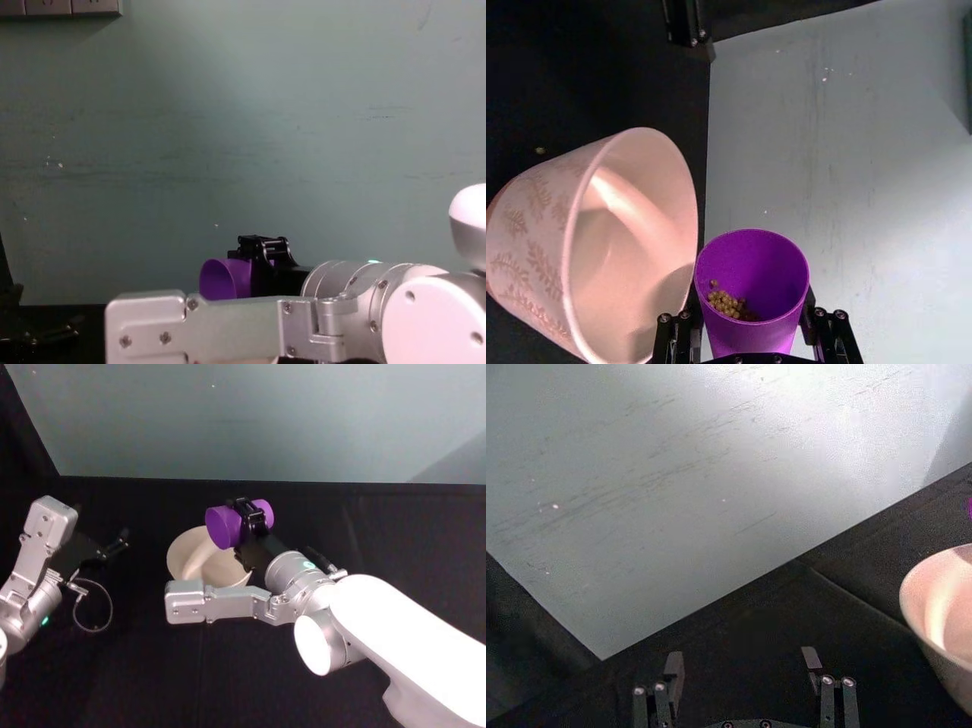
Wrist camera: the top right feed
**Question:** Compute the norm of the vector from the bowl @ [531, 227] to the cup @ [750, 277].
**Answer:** 0.110 m or so.

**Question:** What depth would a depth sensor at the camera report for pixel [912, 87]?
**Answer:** Somewhere near 0.664 m.

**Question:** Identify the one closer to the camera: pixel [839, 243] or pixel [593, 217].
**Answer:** That's pixel [593, 217].

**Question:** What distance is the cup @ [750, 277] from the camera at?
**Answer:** Roughly 0.166 m.

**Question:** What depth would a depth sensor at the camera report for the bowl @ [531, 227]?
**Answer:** Depth: 0.129 m.

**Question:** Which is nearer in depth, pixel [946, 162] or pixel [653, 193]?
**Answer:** Pixel [653, 193] is nearer the lens.

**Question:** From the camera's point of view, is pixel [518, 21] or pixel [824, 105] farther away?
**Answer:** The more distant is pixel [824, 105].

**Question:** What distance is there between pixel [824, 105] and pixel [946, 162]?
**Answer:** It's about 0.288 m.

